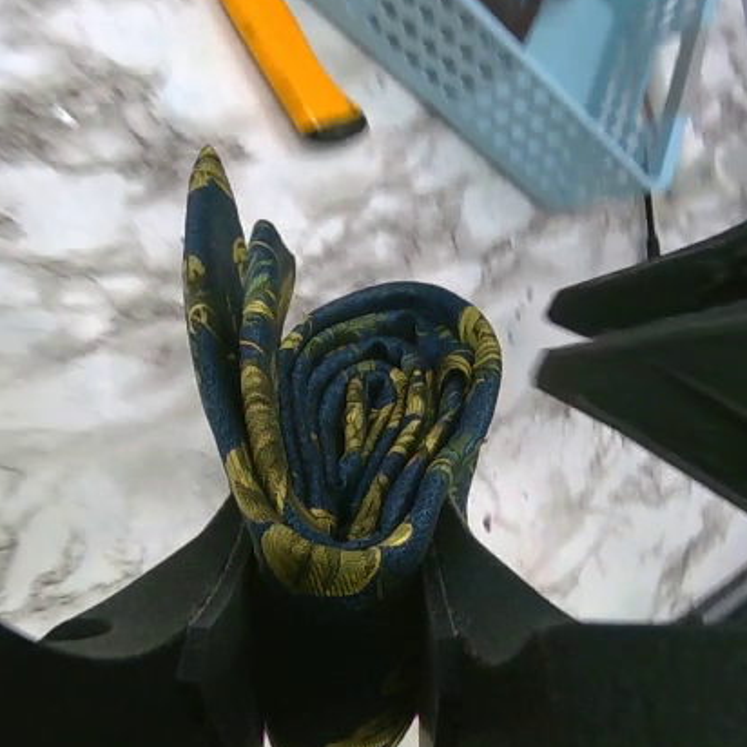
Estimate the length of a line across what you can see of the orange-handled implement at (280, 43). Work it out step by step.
Actual size ≈ 2.7 cm
Edges: (256, 60), (300, 31)
Apparent size = √((300 - 256)² + (60 - 31)²) = 53 px
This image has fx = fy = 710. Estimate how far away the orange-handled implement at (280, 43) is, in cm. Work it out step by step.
Depth = focal length × actual size / apparent size = 710 × 2.7 / 53 = 36.2 cm
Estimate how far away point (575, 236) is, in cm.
51.2
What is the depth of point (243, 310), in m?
0.123
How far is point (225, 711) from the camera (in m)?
0.081
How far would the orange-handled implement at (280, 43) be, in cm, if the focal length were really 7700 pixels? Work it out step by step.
Depth = focal length × actual size / apparent size = 7700 × 2.7 / 53 = 392.3 cm
